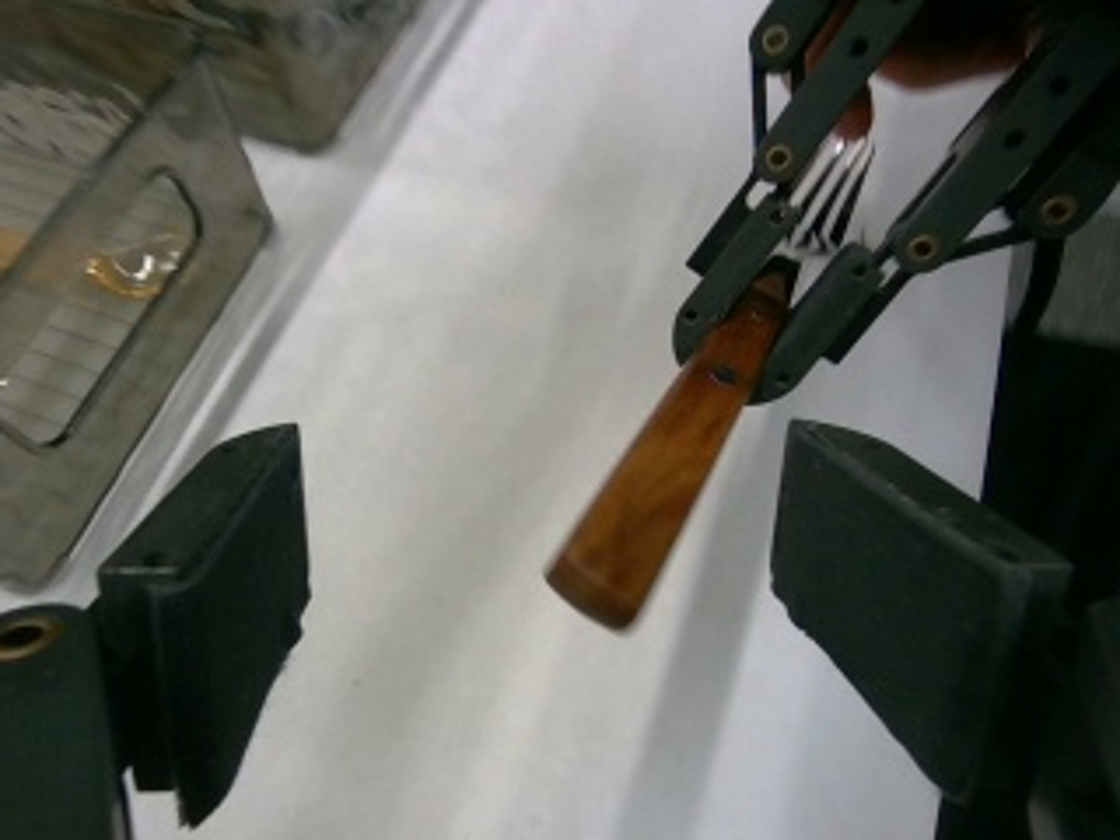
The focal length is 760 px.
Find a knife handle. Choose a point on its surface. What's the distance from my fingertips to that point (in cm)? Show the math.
Where the fingertips would meet: at (551, 463), depth ≈ 11.2 cm
Knife handle: at (603, 572), depth ≈ 12.5 cm
Forward = object depth - fingertip depth = 12.5 - 11.2 = 1.3 cm
Right of the fingertips ≈ 1.0 cm
Down from the fingertips ≈ 1.9 cm
Total distance = √(forward² + right² + down²) = √(1.3² + 1.0² + 1.9²) = 2.5 cm
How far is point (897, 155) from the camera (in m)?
0.274
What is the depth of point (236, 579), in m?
0.075
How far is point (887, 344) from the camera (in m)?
0.239
